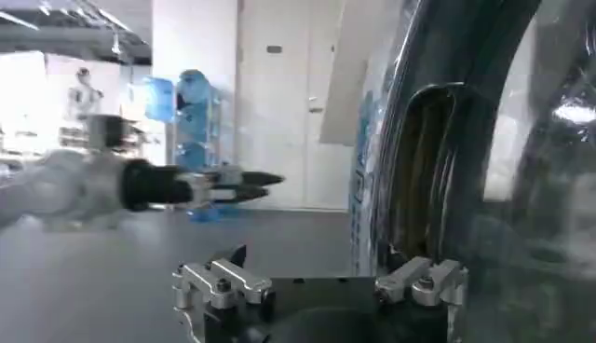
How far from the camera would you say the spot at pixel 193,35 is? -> About 4.10 metres from the camera.
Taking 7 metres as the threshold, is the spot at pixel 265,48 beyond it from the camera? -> No
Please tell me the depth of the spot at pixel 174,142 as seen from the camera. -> The depth is 3.62 metres.
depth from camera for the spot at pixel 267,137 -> Somewhere near 4.09 metres.
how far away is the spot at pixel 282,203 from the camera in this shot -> It's about 4.08 metres away.
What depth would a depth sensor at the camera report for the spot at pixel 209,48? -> About 4.09 metres from the camera.
